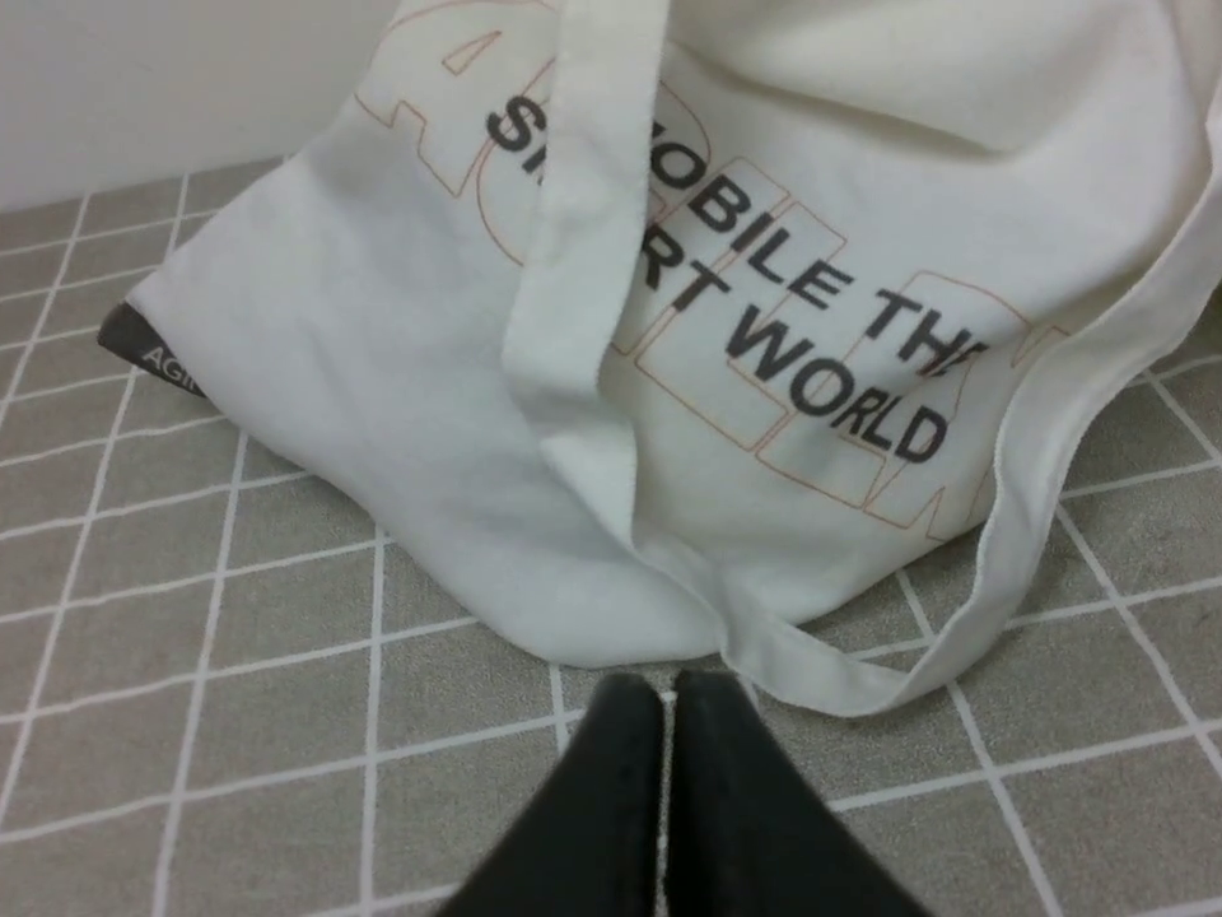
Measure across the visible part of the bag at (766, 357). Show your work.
True size ~ 26.6 cm
Opposite edges: (178, 357), (1158, 357)
Apparent size = 1158 - 178 = 980 px
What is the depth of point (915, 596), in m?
0.30
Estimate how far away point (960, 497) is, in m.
0.28
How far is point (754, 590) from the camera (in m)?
0.28
